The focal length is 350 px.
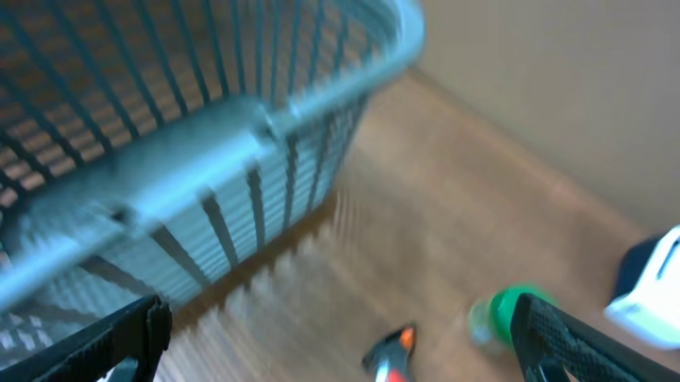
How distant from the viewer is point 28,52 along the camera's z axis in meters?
0.324

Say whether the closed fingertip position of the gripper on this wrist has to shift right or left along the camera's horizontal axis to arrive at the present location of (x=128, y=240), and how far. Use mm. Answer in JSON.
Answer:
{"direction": "left", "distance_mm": 102}

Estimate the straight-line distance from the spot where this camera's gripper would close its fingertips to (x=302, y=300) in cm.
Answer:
34.7

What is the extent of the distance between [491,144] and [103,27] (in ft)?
1.844

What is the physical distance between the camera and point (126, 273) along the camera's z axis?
0.226 meters

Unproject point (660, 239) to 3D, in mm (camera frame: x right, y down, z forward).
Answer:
(408, 60, 435)

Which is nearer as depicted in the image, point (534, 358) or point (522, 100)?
point (534, 358)

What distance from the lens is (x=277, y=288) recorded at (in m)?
0.428

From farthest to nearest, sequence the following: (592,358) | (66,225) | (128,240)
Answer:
(66,225)
(128,240)
(592,358)

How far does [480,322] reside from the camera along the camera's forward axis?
39.9 centimetres

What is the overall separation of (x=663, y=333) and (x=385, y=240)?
0.365m

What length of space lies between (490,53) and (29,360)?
2.009 feet

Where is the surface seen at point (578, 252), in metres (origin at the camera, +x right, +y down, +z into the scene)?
(0.350, 0.089, 0.502)

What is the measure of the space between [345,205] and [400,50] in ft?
0.930

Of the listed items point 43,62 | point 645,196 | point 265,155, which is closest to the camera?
point 265,155

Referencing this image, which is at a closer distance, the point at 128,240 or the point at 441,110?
the point at 128,240

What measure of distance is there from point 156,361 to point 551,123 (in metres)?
0.612

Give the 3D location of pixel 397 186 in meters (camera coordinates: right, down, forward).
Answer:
(0.087, -0.009, 0.523)

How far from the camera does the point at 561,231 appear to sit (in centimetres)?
51.7

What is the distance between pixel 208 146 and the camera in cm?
48.3

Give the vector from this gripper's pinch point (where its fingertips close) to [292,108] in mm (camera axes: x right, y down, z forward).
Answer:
(-27, -83, 107)

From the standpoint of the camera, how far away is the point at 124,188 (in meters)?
0.438

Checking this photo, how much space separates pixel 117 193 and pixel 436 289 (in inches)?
16.83

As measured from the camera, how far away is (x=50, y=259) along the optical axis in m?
0.148

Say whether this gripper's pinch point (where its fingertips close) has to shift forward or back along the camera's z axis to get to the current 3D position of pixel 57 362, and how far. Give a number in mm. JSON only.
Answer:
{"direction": "back", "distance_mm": 34}

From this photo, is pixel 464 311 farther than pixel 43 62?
Yes

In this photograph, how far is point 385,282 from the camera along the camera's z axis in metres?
0.448
